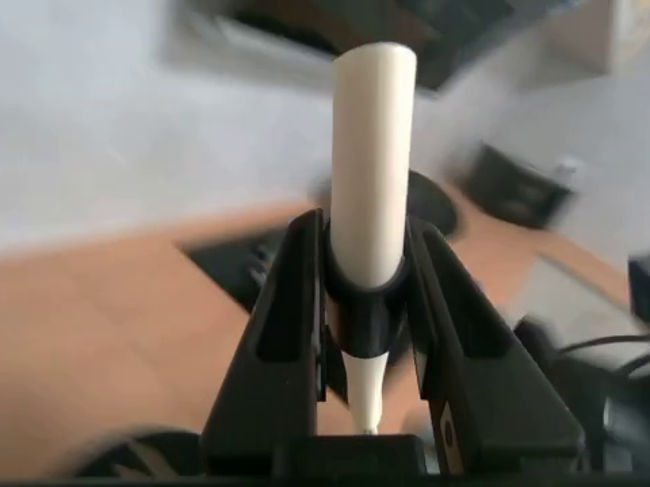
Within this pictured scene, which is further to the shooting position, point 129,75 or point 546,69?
point 546,69

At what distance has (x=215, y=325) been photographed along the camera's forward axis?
687 mm

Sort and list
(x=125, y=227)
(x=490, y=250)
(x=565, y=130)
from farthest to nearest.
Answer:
1. (x=565, y=130)
2. (x=490, y=250)
3. (x=125, y=227)

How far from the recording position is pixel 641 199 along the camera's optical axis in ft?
4.726

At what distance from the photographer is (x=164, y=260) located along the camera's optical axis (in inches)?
29.68

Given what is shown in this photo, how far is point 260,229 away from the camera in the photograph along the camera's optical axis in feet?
3.064

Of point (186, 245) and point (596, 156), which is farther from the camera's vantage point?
point (596, 156)

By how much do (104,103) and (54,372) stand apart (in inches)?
14.31

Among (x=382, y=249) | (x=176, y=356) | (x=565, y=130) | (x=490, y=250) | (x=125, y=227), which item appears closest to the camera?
(x=382, y=249)

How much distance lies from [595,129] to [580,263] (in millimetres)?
463

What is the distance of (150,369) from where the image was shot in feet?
1.846

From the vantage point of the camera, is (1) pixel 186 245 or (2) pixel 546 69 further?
(2) pixel 546 69

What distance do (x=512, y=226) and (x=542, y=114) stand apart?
447 millimetres

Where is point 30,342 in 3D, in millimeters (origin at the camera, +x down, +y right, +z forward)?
(116, -342, 512)

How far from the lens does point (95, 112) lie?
619mm

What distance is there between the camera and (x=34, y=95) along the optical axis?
54.1cm

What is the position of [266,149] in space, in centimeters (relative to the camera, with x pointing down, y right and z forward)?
(-19.0, -11.8, 89.4)

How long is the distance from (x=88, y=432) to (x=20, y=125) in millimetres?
380

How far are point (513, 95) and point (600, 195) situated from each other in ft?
1.546

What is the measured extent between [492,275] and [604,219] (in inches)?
27.68

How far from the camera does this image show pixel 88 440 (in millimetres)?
453

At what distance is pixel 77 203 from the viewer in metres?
0.692

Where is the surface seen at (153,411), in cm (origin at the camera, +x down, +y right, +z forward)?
(19.8, -20.1, 51.8)
